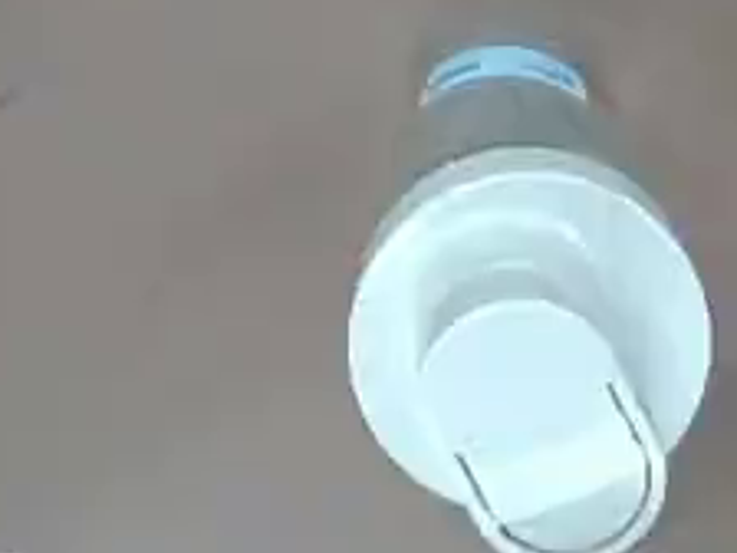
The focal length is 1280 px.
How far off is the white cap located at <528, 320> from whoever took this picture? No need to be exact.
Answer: Maybe 17 centimeters.
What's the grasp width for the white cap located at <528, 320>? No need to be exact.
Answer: 6 centimeters
